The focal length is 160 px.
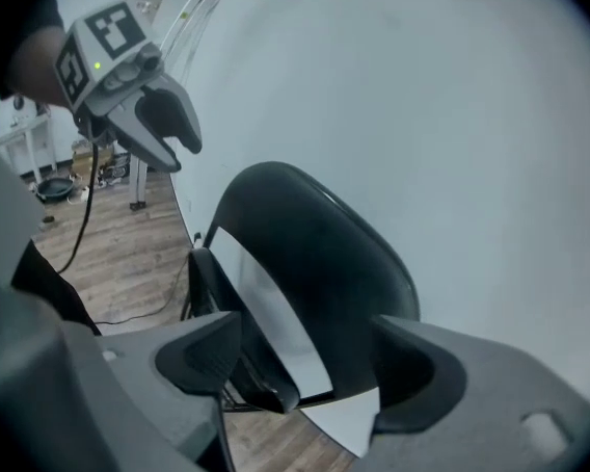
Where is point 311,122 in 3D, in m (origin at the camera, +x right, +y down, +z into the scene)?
(0.024, -0.183, 0.218)

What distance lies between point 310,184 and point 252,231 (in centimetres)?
13.5

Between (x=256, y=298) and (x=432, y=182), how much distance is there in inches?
20.28

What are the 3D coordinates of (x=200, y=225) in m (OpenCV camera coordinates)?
(-0.489, -0.057, 0.751)

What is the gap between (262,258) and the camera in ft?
0.900

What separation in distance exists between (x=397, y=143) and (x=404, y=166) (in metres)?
0.029

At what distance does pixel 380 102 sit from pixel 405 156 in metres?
0.080

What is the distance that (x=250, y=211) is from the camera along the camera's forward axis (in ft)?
0.910

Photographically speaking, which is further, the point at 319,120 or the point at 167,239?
the point at 167,239

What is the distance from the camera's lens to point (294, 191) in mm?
219

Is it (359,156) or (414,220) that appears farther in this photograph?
(359,156)

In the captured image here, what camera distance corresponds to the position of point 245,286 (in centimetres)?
50.9

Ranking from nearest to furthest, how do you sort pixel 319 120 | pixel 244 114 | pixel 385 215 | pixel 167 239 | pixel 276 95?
pixel 385 215 < pixel 319 120 < pixel 276 95 < pixel 244 114 < pixel 167 239

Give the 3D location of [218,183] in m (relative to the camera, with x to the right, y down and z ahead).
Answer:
(-0.262, -0.179, 0.496)

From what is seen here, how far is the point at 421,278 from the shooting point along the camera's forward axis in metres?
0.151

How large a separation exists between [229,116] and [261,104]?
0.547ft

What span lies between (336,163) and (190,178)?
0.867 m

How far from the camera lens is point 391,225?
0.168m

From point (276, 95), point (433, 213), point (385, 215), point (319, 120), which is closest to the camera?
point (433, 213)

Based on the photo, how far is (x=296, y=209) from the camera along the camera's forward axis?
0.218m

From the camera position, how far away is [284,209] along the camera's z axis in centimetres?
23.1

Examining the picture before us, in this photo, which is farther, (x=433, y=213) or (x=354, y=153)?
(x=354, y=153)

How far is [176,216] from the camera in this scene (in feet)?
3.918
